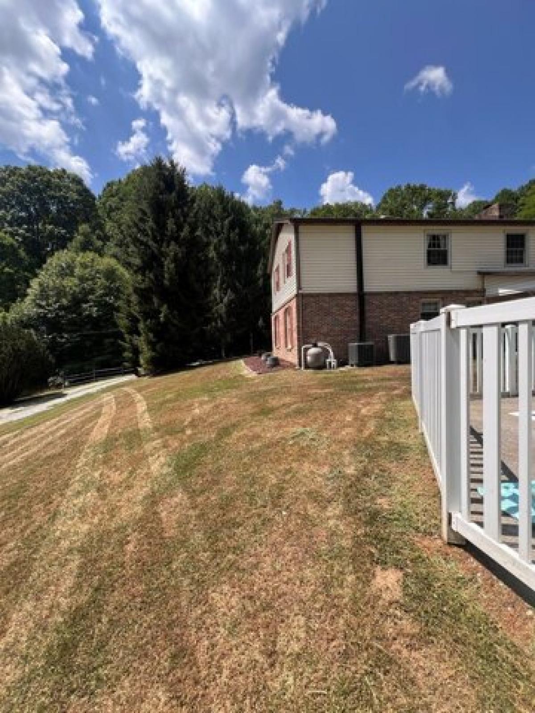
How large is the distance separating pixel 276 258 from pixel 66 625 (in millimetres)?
17898

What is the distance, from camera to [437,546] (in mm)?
2498

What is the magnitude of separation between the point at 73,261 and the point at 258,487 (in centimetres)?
3962

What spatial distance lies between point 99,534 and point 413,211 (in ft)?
159

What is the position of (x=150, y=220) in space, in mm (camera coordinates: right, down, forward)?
(-6646, -7709, 20906)

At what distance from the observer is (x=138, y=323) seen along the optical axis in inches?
811

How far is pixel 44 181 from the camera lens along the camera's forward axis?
56594 millimetres

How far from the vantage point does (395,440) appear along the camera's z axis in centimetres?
450

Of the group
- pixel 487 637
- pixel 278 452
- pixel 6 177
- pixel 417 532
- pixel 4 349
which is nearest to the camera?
pixel 487 637

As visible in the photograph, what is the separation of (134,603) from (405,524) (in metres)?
2.06

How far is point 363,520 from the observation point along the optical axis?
2965 millimetres

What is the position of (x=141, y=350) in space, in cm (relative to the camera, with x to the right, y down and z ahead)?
(-700, -33, 2047)

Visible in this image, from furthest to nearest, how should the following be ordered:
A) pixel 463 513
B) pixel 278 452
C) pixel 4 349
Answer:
pixel 4 349 > pixel 278 452 > pixel 463 513

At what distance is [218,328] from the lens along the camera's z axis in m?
27.5

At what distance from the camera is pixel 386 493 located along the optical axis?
3.29m

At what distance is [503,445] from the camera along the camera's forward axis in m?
3.68

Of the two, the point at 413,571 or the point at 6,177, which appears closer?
the point at 413,571

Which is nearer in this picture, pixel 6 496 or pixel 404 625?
pixel 404 625

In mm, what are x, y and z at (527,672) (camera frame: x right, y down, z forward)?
(1166, 1419, 1653)

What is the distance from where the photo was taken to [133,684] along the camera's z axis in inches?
79.0

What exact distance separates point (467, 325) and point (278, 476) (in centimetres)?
275

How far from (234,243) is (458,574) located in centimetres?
2972
